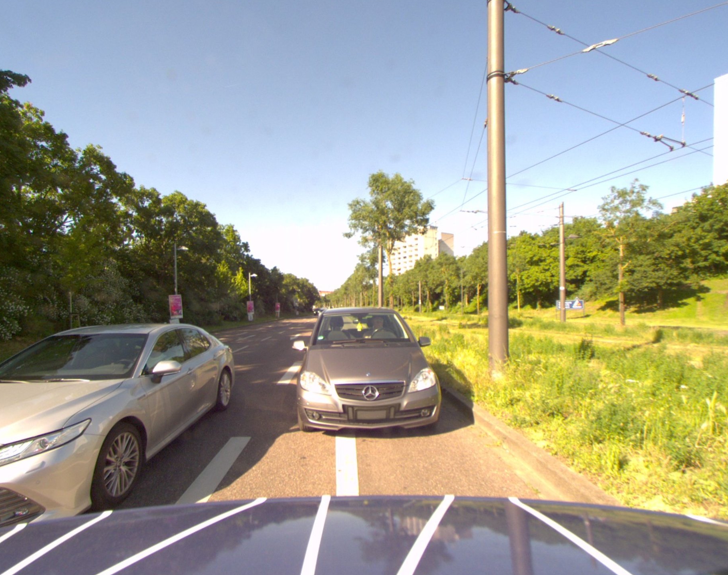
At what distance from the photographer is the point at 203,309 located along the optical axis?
33178 mm

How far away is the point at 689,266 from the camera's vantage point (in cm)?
4232

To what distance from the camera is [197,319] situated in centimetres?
3128

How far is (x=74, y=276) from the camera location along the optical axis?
1701 centimetres

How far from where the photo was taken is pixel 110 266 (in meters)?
22.8

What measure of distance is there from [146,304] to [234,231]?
30.8m

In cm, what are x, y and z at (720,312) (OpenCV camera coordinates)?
(2948, 222, 3394)

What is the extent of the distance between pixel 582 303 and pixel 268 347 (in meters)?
36.8

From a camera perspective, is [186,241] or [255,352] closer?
[255,352]

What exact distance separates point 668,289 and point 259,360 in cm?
4629

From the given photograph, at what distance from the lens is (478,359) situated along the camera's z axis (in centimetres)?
959

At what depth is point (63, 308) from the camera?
60.9ft

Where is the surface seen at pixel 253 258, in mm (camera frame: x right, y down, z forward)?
(-18865, -4736, 59650)

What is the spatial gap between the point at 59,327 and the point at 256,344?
1021cm

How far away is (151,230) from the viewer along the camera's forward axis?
83.9ft

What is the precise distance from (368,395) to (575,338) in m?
16.2

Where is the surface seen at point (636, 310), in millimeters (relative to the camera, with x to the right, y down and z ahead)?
(26499, 2484, 39054)

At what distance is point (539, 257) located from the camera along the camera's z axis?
50.0 meters

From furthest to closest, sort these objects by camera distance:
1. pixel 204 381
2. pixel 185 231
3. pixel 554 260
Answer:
1. pixel 554 260
2. pixel 185 231
3. pixel 204 381

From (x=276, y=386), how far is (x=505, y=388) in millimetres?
4612

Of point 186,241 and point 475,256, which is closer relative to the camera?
point 186,241

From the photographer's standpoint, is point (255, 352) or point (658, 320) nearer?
point (255, 352)

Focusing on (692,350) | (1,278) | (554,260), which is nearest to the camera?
(692,350)
